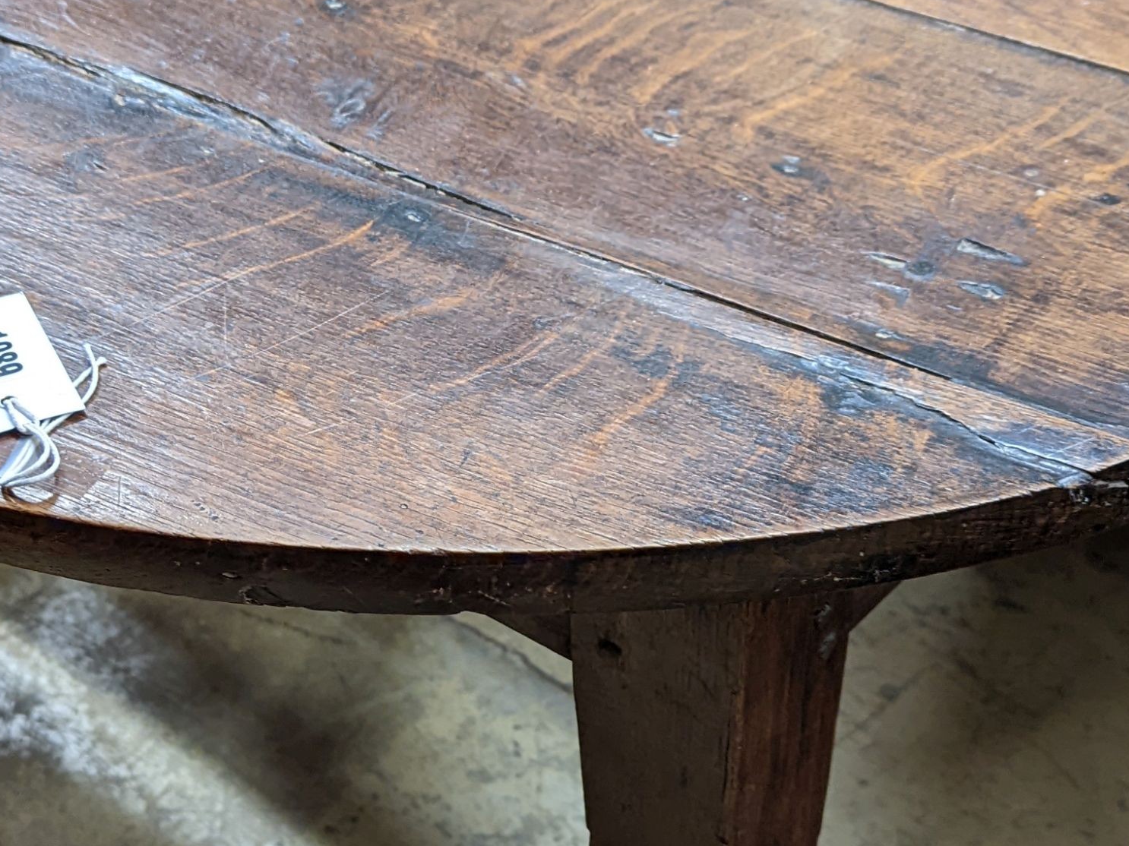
For this image, is the spot at (939,361) less than 40 centimeters away from the camera? Return a boolean.
False
What's the camera's distance to the spot at (330,301)?
83.5 centimeters.
Camera-to-oak plank near (618,92) range?
91.5 centimeters.
Checking: how far is the tag string near (39,440) from the oak plank near (618,92)?
25.3 centimeters.
